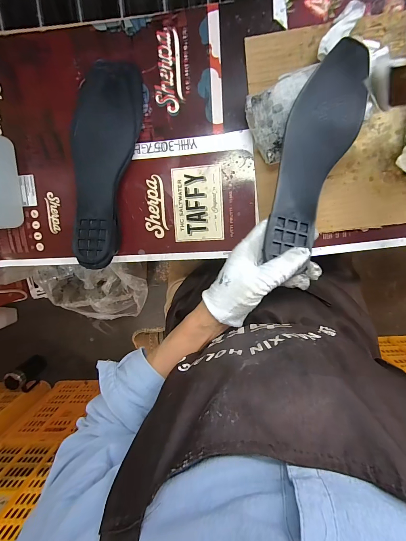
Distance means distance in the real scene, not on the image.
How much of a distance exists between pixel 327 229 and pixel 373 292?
3.294ft

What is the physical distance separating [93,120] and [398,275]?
49.23 inches

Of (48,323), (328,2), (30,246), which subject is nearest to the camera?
(328,2)

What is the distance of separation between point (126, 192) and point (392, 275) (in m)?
1.18

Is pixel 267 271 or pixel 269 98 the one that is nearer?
pixel 267 271

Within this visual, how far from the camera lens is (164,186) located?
0.40 metres

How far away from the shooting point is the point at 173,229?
0.41 metres

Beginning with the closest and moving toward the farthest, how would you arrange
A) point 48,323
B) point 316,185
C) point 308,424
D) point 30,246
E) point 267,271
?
point 308,424
point 267,271
point 316,185
point 30,246
point 48,323

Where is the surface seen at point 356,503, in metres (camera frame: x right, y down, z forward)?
(0.078, 0.119, 0.139)

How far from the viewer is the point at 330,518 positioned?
0.427 feet

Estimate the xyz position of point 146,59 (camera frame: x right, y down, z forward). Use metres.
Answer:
(-0.078, -0.292, 0.378)

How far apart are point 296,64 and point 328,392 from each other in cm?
38.1

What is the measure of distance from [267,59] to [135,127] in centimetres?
19.2

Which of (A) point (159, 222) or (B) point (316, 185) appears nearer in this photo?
(B) point (316, 185)

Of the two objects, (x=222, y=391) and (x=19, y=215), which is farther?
(x=19, y=215)

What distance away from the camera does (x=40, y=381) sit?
54.63 inches

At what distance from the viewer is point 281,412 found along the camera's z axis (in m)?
0.17

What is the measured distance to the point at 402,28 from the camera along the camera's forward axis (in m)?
0.33

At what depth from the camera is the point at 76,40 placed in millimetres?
379

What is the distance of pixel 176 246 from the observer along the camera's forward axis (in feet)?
1.35

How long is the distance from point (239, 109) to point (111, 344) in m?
1.20

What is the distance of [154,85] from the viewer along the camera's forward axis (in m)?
0.38

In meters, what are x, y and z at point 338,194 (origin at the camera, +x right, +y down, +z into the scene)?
(0.182, -0.102, 0.366)
